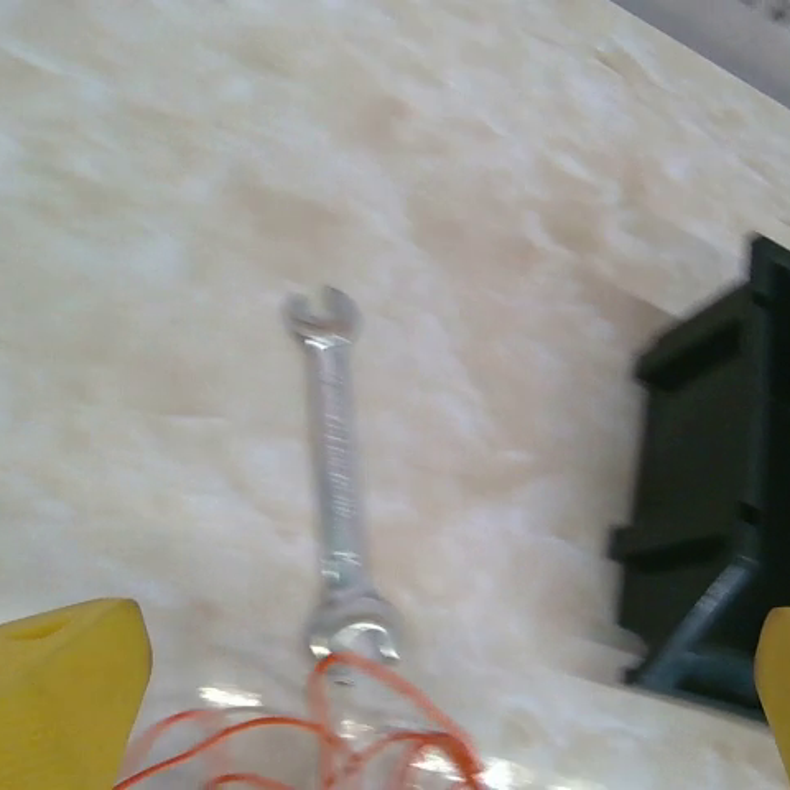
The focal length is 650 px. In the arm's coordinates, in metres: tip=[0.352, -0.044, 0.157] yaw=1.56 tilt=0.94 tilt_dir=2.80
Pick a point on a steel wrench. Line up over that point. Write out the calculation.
Steel wrench: at (354, 621)
Going straight down, the gripper lands at: (276, 661)
Gap right in the image ~ 0.024 m
Gap up in the image ~ 0.014 m
Image right, in the arm's axes = (cos(yaw), sin(yaw)) = (cos(1.56), sin(1.56)) = (0.011, 1.000)
Image up, in the arm's axes = (-sin(yaw), cos(yaw)) = (-1.000, 0.011)
Move = gap right * image right + gap up * image up = 0.024 * (0.011, 1.000) + 0.014 * (-1.000, 0.011) = (-0.014, 0.024) m
Target = tip + move = (0.352, -0.044) + (-0.014, 0.024) = (0.338, -0.020) m
Distance to move = sqrt((-0.014)**2 + 0.024**2) = 0.028 m
Lined up to begin with (within 0.02 m)? 0.028 >= 0.02, so no
